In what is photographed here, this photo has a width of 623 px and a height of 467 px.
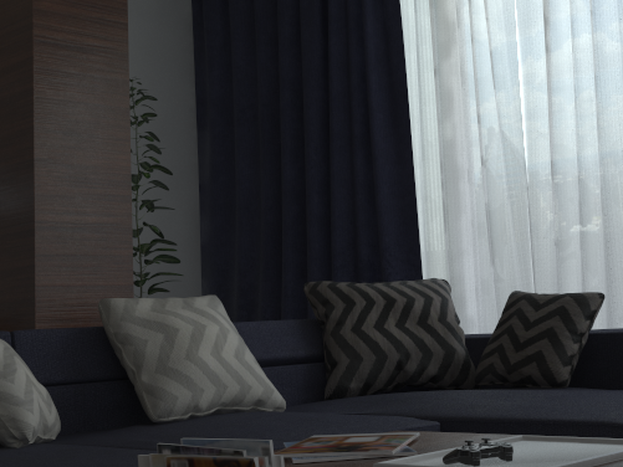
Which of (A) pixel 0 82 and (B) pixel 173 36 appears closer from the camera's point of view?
(A) pixel 0 82

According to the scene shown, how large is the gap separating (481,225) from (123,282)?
159 centimetres

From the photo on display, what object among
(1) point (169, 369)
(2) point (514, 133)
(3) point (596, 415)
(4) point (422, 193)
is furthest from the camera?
(4) point (422, 193)

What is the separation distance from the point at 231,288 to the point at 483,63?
6.57ft

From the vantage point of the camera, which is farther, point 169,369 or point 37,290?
point 37,290

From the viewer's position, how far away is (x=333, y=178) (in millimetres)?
5461

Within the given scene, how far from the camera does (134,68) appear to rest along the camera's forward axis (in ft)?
19.9

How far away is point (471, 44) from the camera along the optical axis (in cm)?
493

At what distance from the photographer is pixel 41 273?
441 centimetres

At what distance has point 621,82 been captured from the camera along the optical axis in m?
4.45

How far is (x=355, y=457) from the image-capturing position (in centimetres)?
194

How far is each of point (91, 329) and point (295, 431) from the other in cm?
87

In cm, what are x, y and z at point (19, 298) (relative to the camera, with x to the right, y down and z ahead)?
(-115, 25, 447)

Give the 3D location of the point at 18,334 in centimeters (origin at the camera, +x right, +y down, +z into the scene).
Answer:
(-85, 29, 327)

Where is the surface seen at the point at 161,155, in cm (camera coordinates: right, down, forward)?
(-83, -43, 614)

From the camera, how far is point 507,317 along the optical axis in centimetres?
392

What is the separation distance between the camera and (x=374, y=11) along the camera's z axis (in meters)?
5.36

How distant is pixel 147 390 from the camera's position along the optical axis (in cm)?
324

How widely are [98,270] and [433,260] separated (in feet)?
5.04

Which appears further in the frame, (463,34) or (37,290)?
(463,34)

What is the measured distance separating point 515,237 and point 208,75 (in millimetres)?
2249

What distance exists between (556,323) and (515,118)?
53.1 inches

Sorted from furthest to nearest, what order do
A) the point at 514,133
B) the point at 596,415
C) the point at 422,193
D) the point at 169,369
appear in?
the point at 422,193 > the point at 514,133 > the point at 169,369 > the point at 596,415
